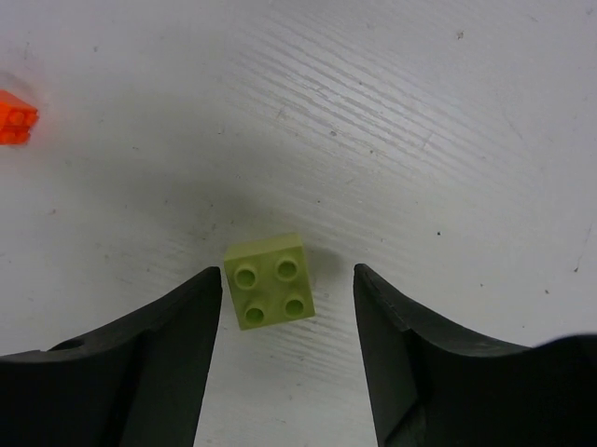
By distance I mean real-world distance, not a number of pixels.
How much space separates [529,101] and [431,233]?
69 mm

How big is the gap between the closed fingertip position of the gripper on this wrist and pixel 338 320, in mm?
41

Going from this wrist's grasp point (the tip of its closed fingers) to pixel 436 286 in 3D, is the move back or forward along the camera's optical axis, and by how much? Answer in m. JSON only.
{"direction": "forward", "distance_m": 0.023}

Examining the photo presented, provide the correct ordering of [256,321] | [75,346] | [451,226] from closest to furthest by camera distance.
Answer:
[75,346]
[256,321]
[451,226]

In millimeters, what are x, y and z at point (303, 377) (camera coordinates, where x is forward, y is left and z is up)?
(178, -2, -74)

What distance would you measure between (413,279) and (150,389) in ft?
0.413

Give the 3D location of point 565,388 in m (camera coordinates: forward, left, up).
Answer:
(0.035, -0.026, -0.016)

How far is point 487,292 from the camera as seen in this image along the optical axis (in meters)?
0.176

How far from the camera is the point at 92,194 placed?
14.9 centimetres

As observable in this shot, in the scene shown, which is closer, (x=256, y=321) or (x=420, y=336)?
(x=420, y=336)

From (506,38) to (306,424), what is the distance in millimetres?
198

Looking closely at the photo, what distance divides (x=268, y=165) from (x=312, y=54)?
0.047 m

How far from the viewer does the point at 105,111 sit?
0.467 feet

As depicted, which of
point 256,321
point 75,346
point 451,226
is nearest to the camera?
point 75,346

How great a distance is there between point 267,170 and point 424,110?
7.0cm

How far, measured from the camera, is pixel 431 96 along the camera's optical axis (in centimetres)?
15.2

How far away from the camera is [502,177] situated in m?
0.163

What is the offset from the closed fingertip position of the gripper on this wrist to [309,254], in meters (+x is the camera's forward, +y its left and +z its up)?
(0.014, -0.009, 0.007)

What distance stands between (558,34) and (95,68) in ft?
0.608

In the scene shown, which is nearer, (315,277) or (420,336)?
(420,336)

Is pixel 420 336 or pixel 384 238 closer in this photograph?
pixel 420 336

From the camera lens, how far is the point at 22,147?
14.3 centimetres

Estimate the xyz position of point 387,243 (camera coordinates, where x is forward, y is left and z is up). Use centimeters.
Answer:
(16.5, -3.9, -0.8)

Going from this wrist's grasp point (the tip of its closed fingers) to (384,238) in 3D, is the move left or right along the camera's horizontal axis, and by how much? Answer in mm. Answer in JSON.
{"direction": "right", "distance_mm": 43}

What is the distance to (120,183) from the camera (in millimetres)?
149

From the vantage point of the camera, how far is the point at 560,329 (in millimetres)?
185

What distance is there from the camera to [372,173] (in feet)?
0.516
